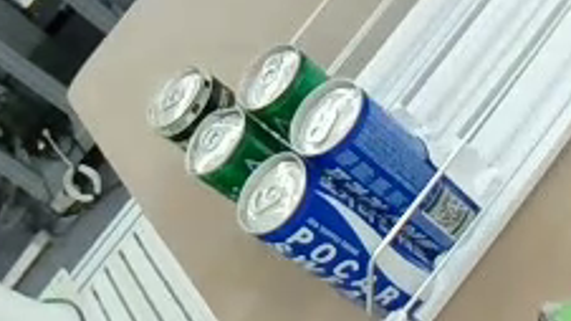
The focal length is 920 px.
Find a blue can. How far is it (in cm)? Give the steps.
Location: (286, 205)
Opposite edges: (308, 270), (355, 217)
Span in pixels = √((355 − 308)² + (270 − 217)²) = 71 px
True span ≈ 4.2 cm
Distance = focal length × true span ÷ span in pixels = 920 × 4.2 ÷ 71 = 54.4 cm
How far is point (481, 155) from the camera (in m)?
0.622
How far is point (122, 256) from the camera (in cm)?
111.6
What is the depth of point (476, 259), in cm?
58.3
